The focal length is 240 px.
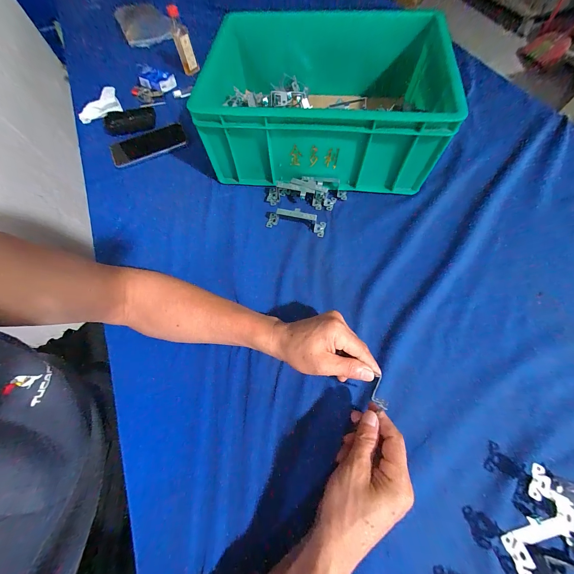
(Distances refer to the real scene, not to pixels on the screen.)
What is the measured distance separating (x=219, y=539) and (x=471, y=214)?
60.6 cm

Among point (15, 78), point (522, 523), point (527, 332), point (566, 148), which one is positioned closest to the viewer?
point (522, 523)

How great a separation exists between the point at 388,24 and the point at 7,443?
77.3 centimetres

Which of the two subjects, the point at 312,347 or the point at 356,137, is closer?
the point at 312,347

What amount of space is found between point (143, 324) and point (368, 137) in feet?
1.38

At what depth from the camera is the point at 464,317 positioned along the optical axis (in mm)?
362

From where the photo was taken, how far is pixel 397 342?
1.155 ft

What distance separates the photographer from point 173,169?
510mm

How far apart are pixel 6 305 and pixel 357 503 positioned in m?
0.34

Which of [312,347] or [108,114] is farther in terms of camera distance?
[108,114]

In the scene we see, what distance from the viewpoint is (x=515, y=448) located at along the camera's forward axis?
0.29m

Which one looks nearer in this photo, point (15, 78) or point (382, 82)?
point (382, 82)

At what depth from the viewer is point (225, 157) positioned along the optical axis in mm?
431

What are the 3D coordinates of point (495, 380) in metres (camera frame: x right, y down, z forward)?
(0.279, 0.125, 0.322)

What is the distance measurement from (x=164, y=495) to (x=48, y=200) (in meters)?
1.04

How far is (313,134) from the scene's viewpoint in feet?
1.22

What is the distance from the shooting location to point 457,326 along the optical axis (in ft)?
1.17

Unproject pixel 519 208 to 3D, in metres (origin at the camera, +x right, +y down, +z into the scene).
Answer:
(0.417, -0.141, 0.431)

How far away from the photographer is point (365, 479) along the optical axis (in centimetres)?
23.1

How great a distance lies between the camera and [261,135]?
15.06 inches

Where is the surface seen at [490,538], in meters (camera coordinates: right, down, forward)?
(0.218, 0.270, 0.259)

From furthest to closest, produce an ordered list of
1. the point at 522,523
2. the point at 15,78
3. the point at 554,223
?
the point at 15,78, the point at 554,223, the point at 522,523

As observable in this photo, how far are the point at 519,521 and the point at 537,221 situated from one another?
442mm
